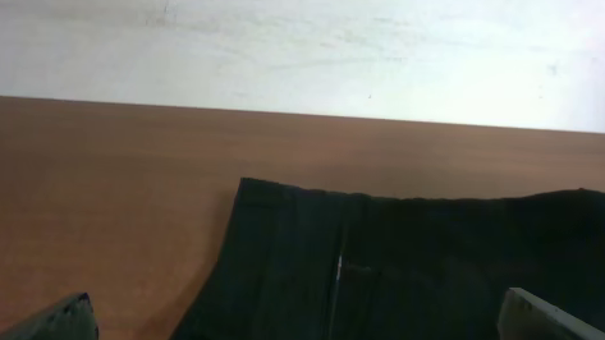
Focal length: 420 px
Of the point at <15, 239> and the point at <219, 182>, the one nearer the lens is the point at <15, 239>.
The camera depth at the point at <482, 106> is 0.636 m.
The nearer to the camera, of the point at <12, 275> and the point at <390, 14>, is the point at <12, 275>.
The white wall at <299, 12> sits 0.562 m from the camera.
In the real scene, the point at <233, 128> and the point at <109, 317> are separated by 0.323 m, point to point.
Of the point at <109, 317> and the point at <233, 128>, the one with the larger depth is the point at <233, 128>.
